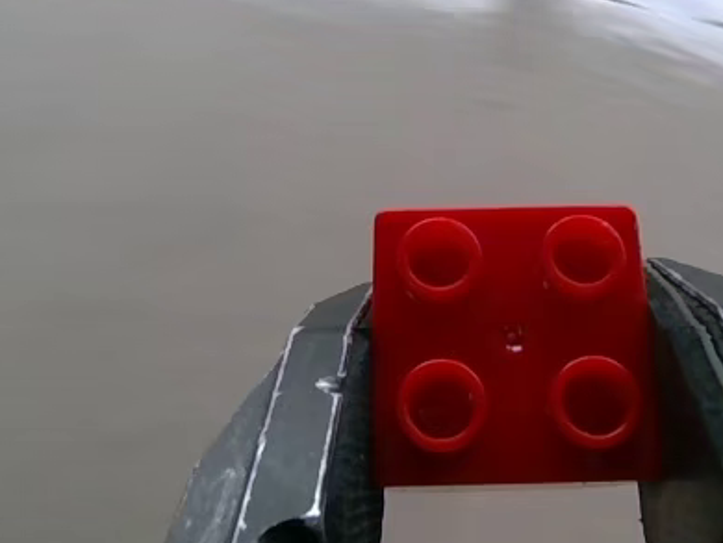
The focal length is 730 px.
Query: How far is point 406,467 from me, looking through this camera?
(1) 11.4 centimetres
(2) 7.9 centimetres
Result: 2
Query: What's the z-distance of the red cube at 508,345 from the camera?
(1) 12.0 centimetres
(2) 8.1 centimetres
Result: 2
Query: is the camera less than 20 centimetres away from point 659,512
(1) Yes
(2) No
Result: 1
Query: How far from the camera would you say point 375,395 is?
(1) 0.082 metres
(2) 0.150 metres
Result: 1
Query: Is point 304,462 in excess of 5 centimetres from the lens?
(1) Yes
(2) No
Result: 1
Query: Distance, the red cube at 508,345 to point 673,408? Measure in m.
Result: 0.019 metres
